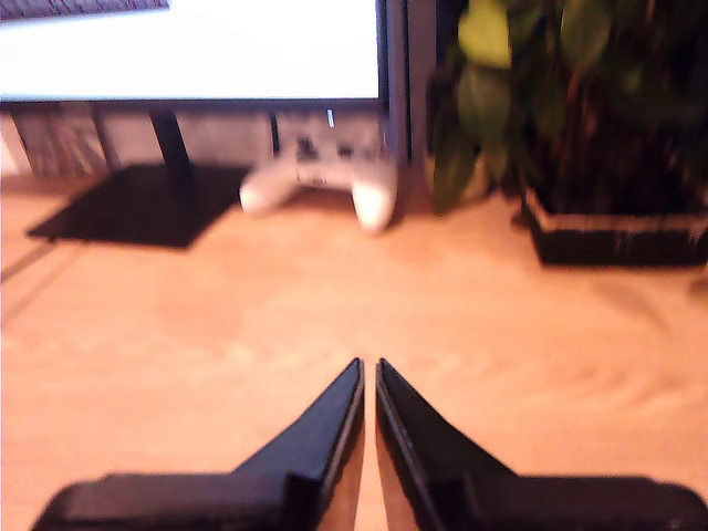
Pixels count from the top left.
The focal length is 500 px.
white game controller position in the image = column 322, row 178
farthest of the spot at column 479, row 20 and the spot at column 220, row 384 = the spot at column 479, row 20
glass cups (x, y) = can't see any glass cups
